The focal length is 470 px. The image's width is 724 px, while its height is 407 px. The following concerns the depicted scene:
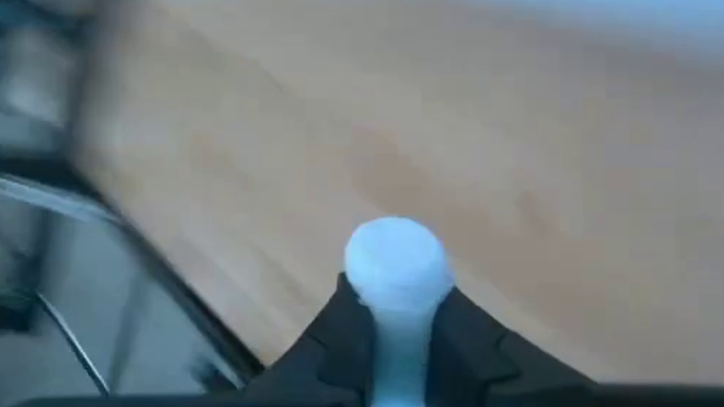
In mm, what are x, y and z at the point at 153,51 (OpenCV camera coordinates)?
(-220, -160, 493)

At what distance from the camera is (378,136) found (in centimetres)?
33.1

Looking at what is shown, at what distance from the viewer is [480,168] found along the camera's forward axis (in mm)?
287

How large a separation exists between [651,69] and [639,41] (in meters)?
0.016

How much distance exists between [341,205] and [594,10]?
0.199 m

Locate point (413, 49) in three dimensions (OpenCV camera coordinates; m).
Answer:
(0.033, -0.101, 0.312)

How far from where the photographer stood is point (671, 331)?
22.9cm

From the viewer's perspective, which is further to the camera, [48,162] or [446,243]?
[48,162]

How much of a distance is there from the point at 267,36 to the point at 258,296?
0.221 meters

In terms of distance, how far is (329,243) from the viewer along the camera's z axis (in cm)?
36.0

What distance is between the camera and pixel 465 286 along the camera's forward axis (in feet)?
0.966

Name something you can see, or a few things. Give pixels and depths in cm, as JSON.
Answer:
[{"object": "white tube", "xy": [394, 319], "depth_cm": 8.3}]

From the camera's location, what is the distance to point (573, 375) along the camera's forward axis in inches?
2.52

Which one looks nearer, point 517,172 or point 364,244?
point 364,244

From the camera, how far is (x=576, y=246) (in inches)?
10.05

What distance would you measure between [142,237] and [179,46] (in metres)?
0.213

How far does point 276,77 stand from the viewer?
388 millimetres

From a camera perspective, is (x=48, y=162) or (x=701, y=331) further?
(x=48, y=162)
